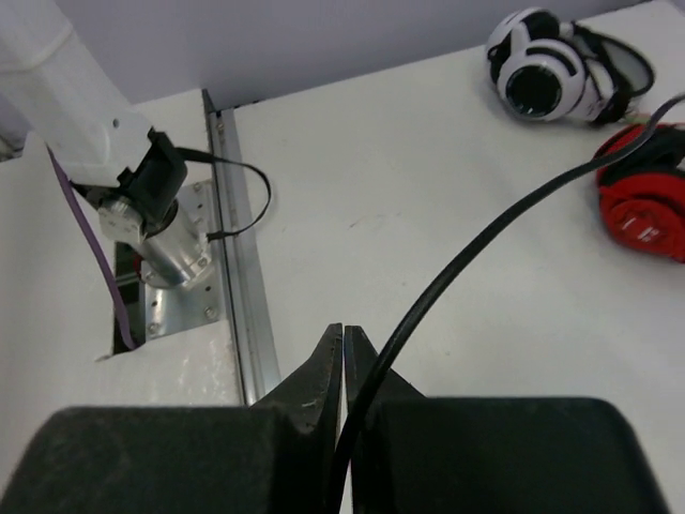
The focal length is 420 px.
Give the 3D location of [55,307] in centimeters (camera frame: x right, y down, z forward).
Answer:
(-32.7, 5.3, 46.5)

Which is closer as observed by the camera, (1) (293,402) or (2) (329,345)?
(1) (293,402)

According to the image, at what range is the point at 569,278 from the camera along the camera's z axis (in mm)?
428

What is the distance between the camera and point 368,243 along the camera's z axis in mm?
475

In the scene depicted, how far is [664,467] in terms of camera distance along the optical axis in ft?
1.10

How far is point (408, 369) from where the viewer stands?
398mm

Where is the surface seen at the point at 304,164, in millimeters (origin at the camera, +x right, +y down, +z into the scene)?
(-56, -124, 547)

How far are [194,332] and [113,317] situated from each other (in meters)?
0.10

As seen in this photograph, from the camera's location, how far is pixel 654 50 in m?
0.59

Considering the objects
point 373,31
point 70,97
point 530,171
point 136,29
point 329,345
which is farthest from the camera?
point 373,31

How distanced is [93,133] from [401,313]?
0.31 metres

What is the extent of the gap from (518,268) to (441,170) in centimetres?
15.5

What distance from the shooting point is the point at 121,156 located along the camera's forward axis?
0.32m

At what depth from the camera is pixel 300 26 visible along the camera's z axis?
592 millimetres

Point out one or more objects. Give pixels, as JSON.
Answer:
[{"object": "cable", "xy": [482, 241]}]

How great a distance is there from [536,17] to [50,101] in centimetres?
51.4

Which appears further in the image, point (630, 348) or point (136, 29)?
point (136, 29)

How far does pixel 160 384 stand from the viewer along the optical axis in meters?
0.41
